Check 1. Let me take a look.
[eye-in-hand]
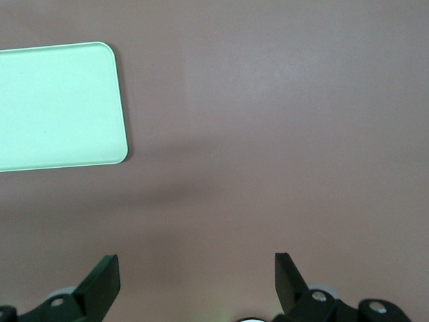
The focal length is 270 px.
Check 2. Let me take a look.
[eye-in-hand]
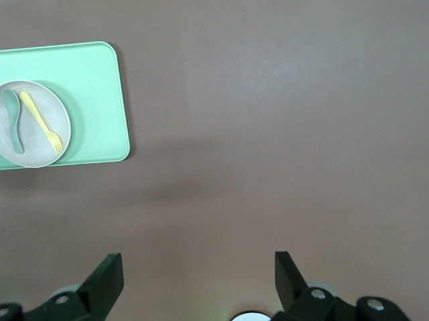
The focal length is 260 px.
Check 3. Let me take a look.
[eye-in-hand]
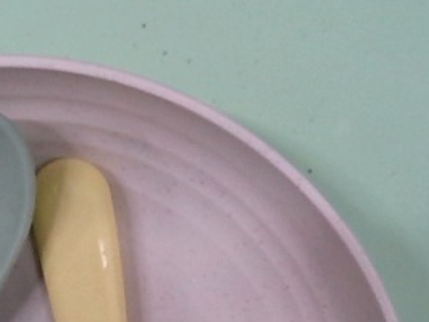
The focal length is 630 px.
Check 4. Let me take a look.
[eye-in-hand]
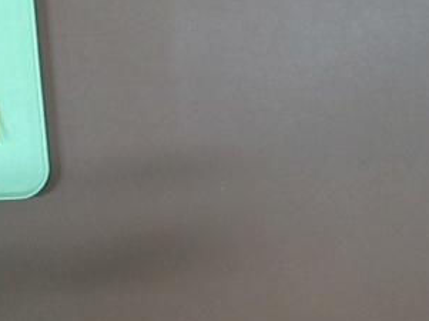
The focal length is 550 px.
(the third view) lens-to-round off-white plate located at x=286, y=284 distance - 7 in
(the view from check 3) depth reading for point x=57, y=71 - 6 in
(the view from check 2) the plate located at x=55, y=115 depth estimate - 23 in
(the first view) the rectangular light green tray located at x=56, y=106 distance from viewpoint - 23 in
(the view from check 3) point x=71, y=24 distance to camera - 7 in
